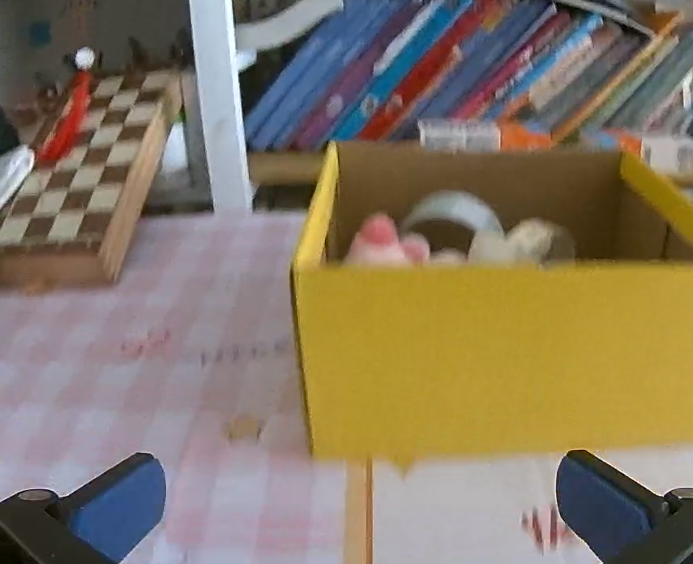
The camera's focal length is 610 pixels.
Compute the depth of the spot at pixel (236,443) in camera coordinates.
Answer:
About 0.335m
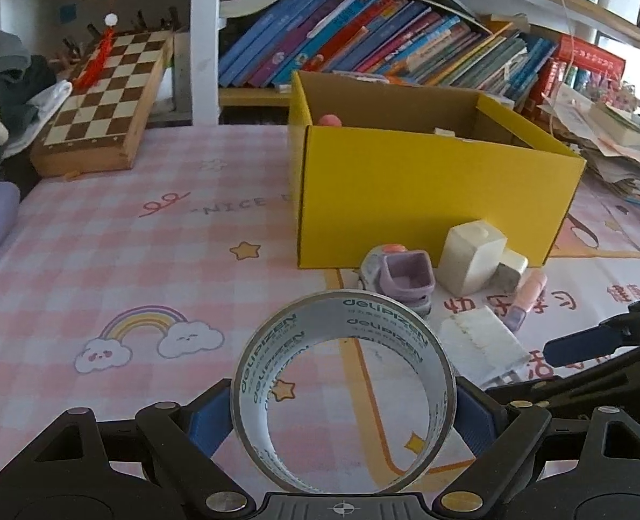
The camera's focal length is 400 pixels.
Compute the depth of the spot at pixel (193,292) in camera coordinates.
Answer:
About 0.289m
